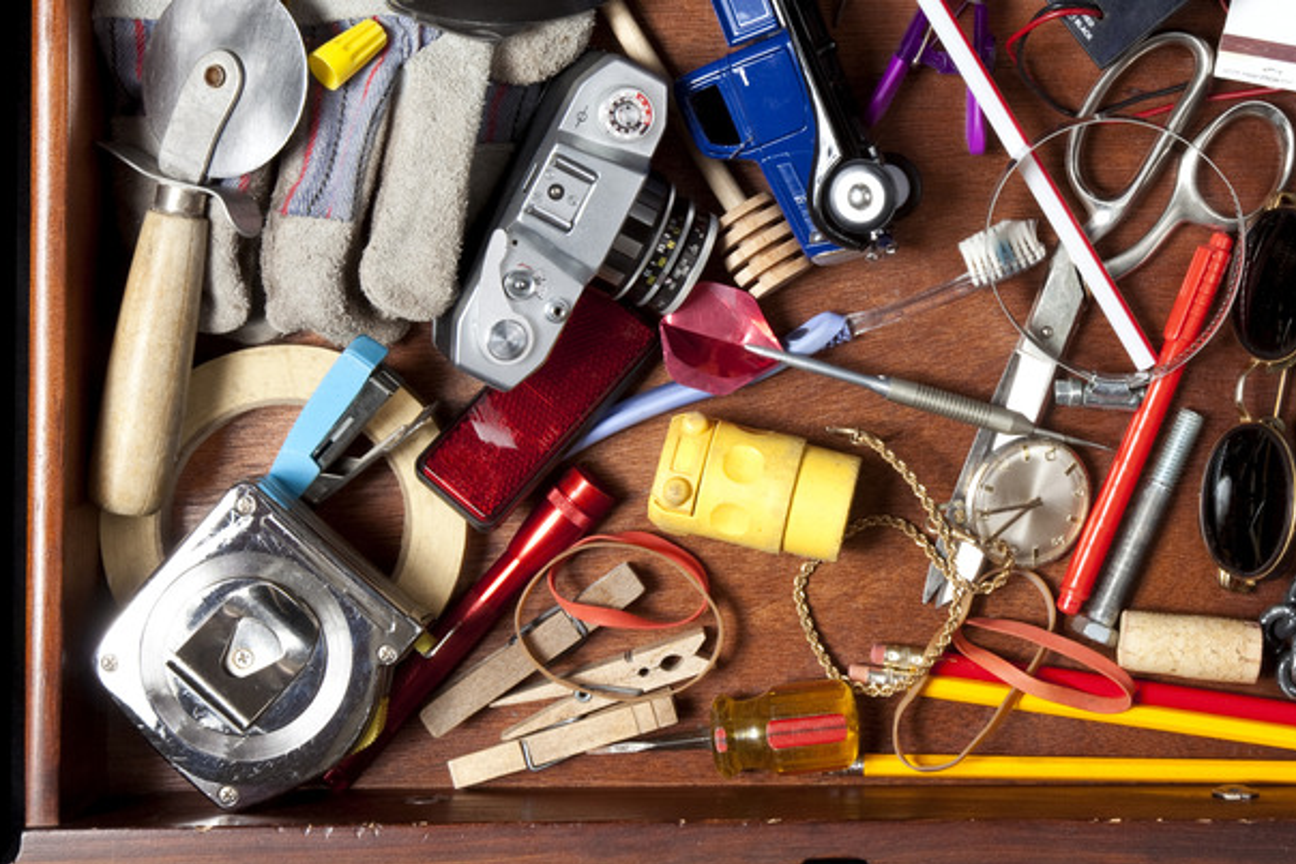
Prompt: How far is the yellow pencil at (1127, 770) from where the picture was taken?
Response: around 61.4 cm

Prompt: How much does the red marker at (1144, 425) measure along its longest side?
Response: around 13.5 cm

